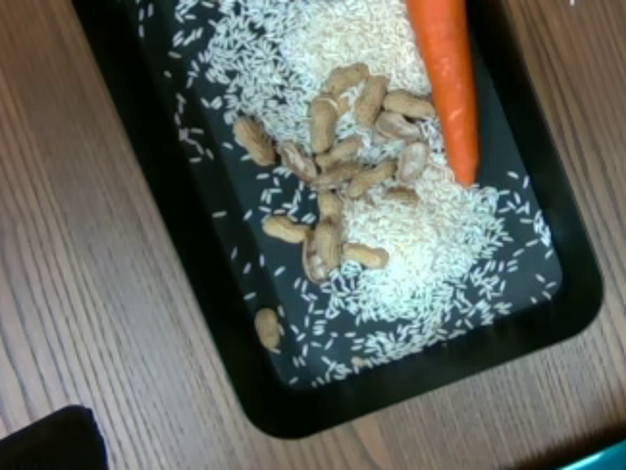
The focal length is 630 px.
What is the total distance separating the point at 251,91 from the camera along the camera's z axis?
33.4 centimetres

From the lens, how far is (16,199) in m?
0.362

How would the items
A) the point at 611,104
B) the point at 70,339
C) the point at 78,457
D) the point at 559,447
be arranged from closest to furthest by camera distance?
the point at 78,457 → the point at 611,104 → the point at 559,447 → the point at 70,339

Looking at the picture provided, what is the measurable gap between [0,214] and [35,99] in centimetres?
6.6

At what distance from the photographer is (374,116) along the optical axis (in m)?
0.322

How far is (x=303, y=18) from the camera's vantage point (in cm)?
32.6

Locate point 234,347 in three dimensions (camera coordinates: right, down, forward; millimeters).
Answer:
(-38, 57, 325)

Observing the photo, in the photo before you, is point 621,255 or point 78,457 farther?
point 621,255

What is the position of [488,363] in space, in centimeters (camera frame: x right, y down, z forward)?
(9.1, 6.7, 31.7)

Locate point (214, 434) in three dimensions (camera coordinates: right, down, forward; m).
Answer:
(-0.053, 0.111, 0.361)

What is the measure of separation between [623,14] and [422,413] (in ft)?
0.785

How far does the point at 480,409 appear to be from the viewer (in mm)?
337

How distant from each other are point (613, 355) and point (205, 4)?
0.288 meters

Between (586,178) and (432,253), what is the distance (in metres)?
0.092

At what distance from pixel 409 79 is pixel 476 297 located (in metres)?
0.120

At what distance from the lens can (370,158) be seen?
1.068ft

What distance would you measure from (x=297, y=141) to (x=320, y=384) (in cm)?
13.2

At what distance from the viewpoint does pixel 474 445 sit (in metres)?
0.340

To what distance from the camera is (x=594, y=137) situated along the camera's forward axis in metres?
0.313

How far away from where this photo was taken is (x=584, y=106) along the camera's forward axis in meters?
0.312

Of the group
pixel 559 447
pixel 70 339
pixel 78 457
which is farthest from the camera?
pixel 70 339

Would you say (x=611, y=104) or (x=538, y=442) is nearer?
(x=611, y=104)
